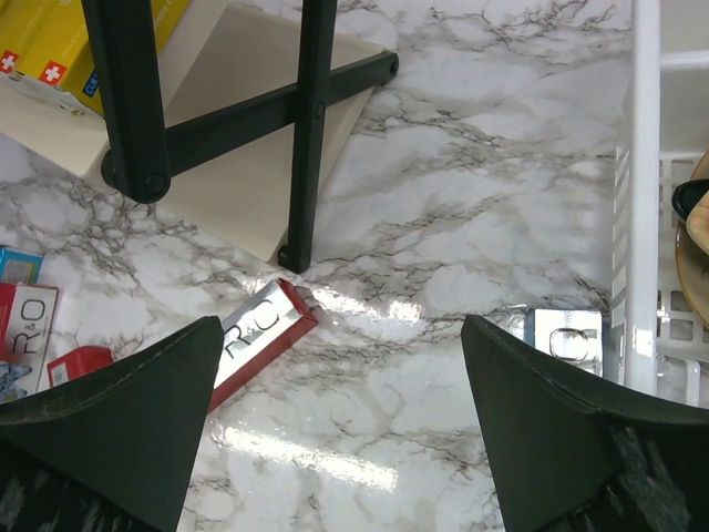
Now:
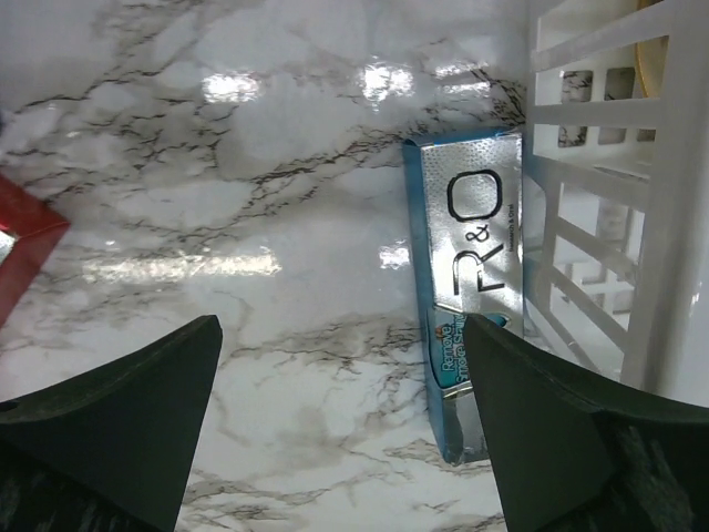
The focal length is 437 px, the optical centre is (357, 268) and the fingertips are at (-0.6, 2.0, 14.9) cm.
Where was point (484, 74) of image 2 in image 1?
[584, 283]
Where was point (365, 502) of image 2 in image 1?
out of view
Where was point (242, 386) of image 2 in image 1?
[381, 464]
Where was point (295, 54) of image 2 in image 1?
[468, 256]
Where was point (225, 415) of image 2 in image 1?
[362, 486]
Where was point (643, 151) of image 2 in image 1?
[708, 349]
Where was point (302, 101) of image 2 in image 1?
[468, 281]
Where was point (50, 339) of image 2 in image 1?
[276, 391]
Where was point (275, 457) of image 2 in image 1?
out of view
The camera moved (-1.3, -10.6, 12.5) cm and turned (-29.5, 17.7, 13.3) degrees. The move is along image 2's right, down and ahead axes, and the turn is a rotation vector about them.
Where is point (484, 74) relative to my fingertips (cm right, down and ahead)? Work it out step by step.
In image 1: (584, 283)
Lens distortion: small
Without the rotation = (584, 283) rotated by (29.5, -17.7, -13.3) degrees = (421, 10)
Parallax in y = 10 - 74 = -64 px
Pixels from centre = 10 - 268 = -258 px
Depth = (focal length * move down - pixels from centre * move ahead) / parallax = (437 * (-10.6) - (-258) * 12.5) / (-64) = (-4632.2 - (-3225)) / (-64) = -1407.2 / (-64) = 22.0 cm
Right of the camera = (x - centre x) * depth / focal length = (484 - 357) * 22.0 / 437 = 6.4 cm
Down from the camera = (y - centre y) * depth / focal length = (74 - 268) * 22.0 / 437 = -9.8 cm
From the fingertips = (right, down, depth) - fingertips = (6.4, -9.8, 22.0) - (-0.6, 2.0, 14.9) = (7.0, -11.8, 7.1) cm
Is that point where the fingertips would close? no
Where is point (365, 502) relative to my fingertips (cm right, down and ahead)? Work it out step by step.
In image 1: out of view, so can't triangulate
Depth ~ 31.7 cm
Right of the camera ~ 0.6 cm
Down from the camera ~ 17.2 cm
From the fingertips = (right, down, depth) - fingertips = (0.6, 17.2, 31.7) - (-0.6, 2.0, 14.9) = (1.2, 15.2, 16.8) cm
Is that point where the fingertips would close? no
